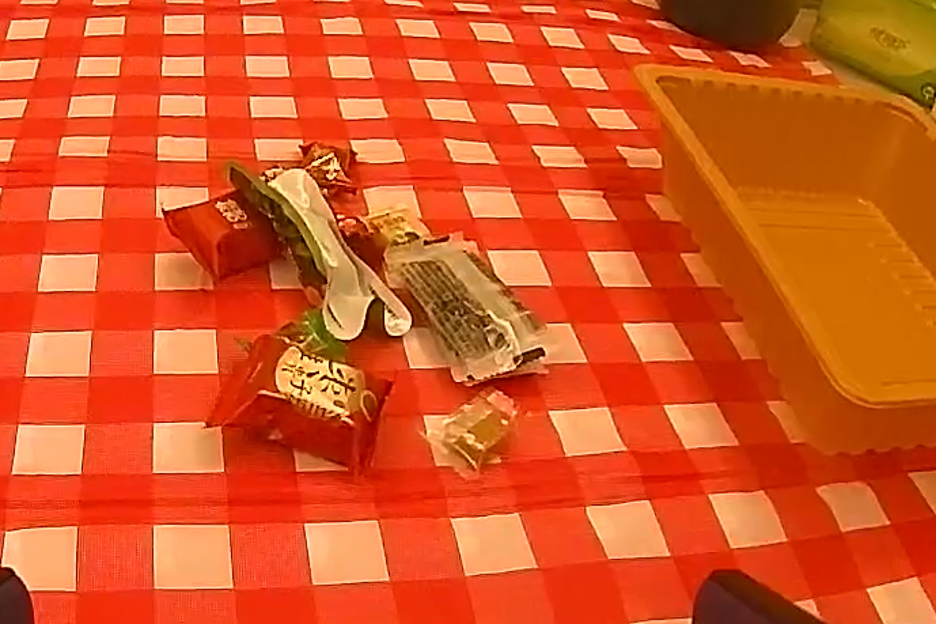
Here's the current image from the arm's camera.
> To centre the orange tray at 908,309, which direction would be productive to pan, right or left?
right
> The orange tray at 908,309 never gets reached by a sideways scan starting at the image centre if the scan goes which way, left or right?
left
